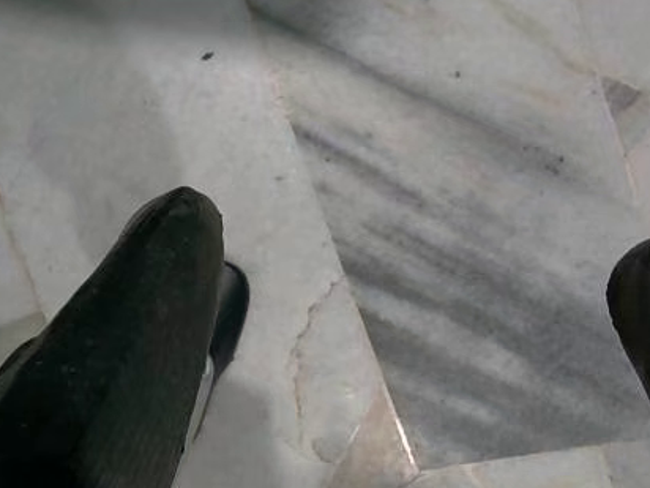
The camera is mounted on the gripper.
[request] Camera-to-pixel 44,288 range? I need it in millimeters. Answer in a sentence.
[reply] In camera coordinates, pixel 44,288 has a depth of 628 millimeters.
[request] Camera-to-pixel 319,10 range? I need it in millimeters. Answer in a sentence.
[reply] In camera coordinates, pixel 319,10 has a depth of 626 millimeters.
[request] Camera-to-pixel 325,75 range? I need it in millimeters. Answer in a sentence.
[reply] In camera coordinates, pixel 325,75 has a depth of 631 millimeters.
[request] Camera-to-pixel 179,368 range? I need it in millimeters. Answer in a sentence.
[reply] In camera coordinates, pixel 179,368 has a depth of 83 millimeters.
